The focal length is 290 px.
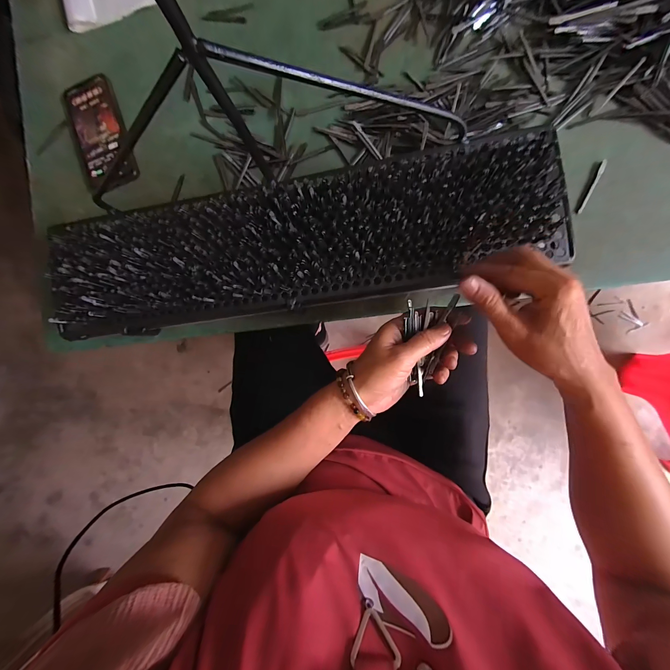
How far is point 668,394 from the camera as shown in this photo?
785mm

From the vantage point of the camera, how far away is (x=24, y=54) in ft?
1.479

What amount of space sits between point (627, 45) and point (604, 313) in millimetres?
835

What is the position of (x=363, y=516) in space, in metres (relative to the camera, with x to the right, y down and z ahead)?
(0.024, 0.151, 0.239)

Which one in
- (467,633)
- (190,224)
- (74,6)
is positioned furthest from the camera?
(74,6)

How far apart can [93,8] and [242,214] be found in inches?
17.88

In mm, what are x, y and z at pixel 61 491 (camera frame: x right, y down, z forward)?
(-1171, 667, 1230)

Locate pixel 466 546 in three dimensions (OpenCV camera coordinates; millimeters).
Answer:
(106, 171, 232)

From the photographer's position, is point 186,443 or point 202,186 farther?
point 186,443

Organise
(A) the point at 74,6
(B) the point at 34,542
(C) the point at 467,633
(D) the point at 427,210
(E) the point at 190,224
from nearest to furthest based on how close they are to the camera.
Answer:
(C) the point at 467,633 → (D) the point at 427,210 → (E) the point at 190,224 → (A) the point at 74,6 → (B) the point at 34,542

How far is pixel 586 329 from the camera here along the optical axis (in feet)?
0.728

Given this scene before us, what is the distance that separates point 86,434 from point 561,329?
154.7cm

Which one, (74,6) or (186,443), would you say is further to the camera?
(186,443)

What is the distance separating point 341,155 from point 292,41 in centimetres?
18.1

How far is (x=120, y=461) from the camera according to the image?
1139 millimetres

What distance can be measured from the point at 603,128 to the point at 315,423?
0.484 m

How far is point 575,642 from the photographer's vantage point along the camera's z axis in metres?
0.180

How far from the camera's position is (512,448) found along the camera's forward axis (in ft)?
3.087

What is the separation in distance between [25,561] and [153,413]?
2.798ft

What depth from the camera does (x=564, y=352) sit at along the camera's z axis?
0.222 m

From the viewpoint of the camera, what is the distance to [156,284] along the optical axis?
1.074 feet

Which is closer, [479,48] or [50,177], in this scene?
[479,48]

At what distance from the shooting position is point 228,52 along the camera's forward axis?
185 millimetres
